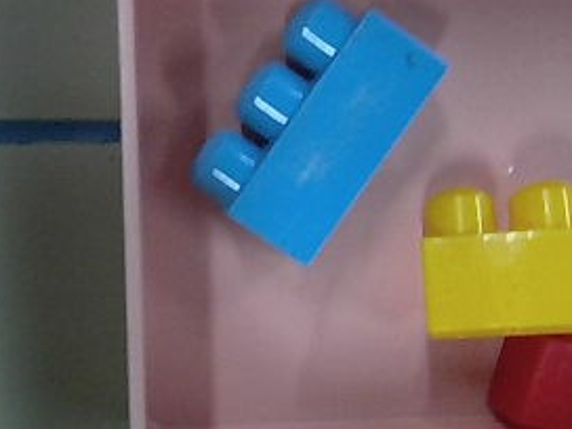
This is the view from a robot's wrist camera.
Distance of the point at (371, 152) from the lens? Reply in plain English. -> Its depth is about 0.380 metres.
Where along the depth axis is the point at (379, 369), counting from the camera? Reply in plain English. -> About 0.426 metres from the camera.
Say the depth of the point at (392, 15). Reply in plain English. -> The camera is 0.413 metres from the point at (392, 15).
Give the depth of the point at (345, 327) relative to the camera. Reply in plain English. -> It's 0.422 metres away.
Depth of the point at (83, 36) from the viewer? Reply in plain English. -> It's 0.398 metres away.
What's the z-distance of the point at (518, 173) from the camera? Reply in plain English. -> Looks like 0.429 metres.
